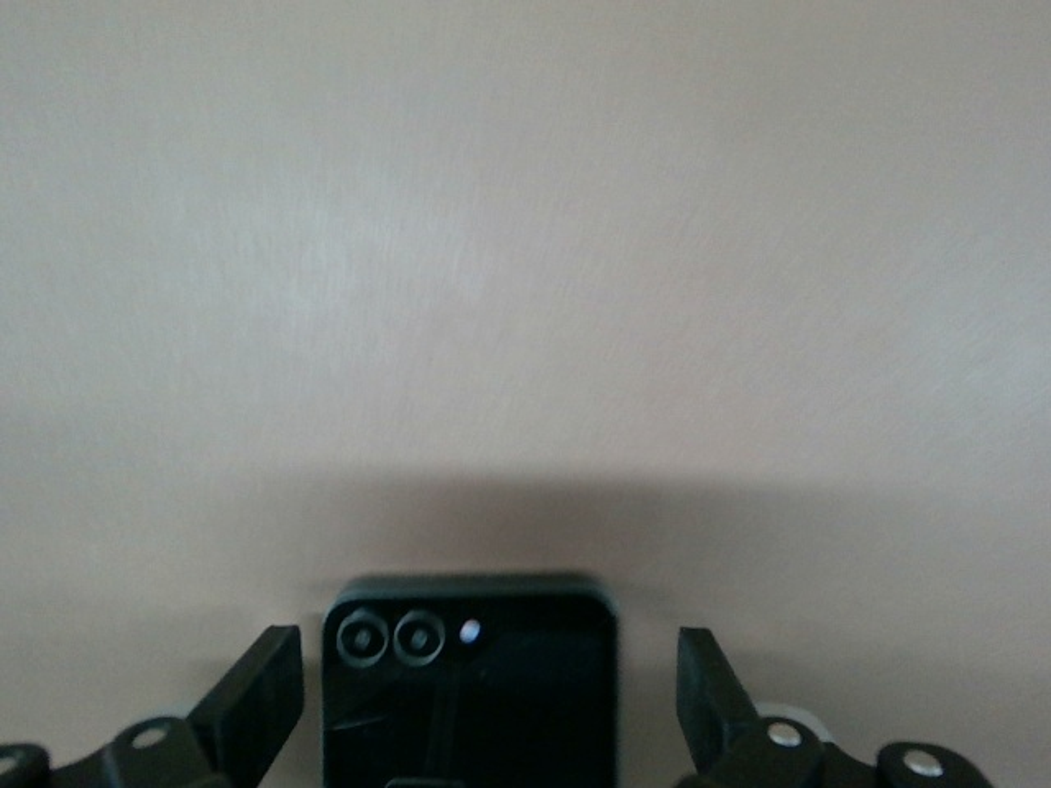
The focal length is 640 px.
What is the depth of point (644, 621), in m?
0.168
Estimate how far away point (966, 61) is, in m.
0.170
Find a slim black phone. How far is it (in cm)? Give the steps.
Pixel: (465, 680)
Edges: (322, 681), (616, 681)
Apparent size = 616 - 322 = 294 px
Physical size ≈ 7.0 cm
Distance = focal length · physical size / apparent size = 640 · 7.0 / 294 = 15.2 cm
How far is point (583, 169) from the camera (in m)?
0.165
